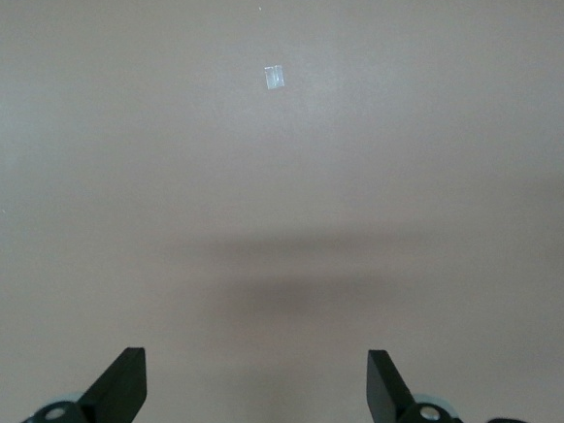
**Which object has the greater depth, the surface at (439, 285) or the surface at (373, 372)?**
the surface at (439, 285)

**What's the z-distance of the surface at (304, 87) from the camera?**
530 millimetres

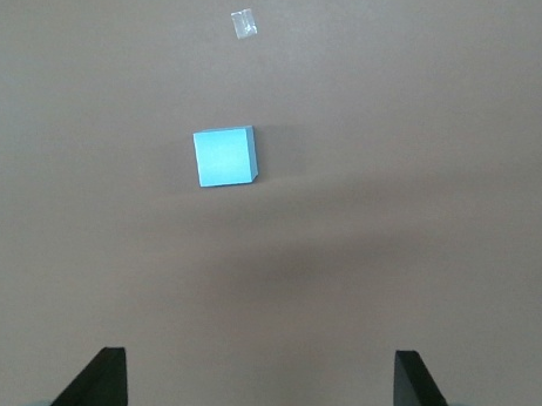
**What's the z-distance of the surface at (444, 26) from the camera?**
511 millimetres

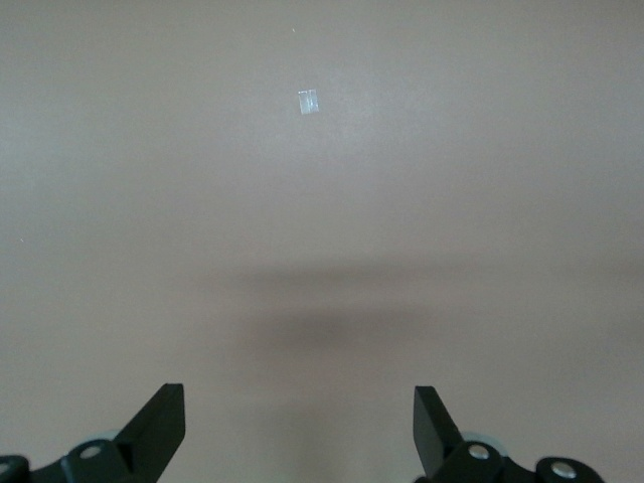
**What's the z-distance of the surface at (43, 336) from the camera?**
608 millimetres

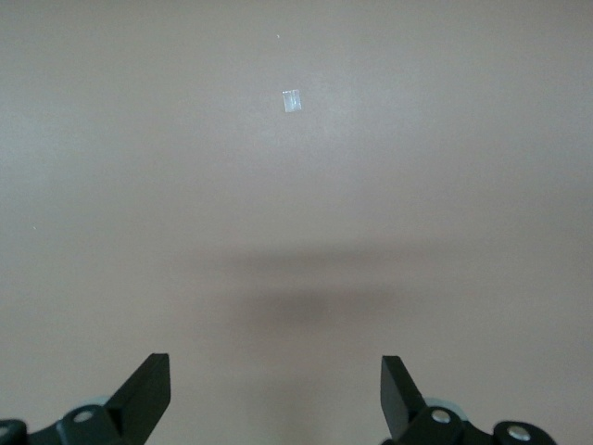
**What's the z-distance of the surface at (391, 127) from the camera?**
529 millimetres

